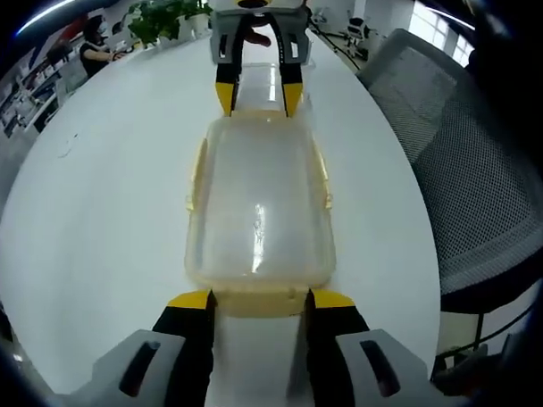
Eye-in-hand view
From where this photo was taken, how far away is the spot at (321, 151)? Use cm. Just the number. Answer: 18.0
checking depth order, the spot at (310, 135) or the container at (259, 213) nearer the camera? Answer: container at (259, 213)
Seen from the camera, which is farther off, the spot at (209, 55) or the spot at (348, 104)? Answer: spot at (209, 55)
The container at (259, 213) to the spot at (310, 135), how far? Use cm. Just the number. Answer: 10.1
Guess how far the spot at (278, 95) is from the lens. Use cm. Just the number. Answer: 24.2
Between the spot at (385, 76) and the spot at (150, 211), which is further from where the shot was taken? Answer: spot at (385, 76)
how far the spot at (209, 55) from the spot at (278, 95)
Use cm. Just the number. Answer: 29.3
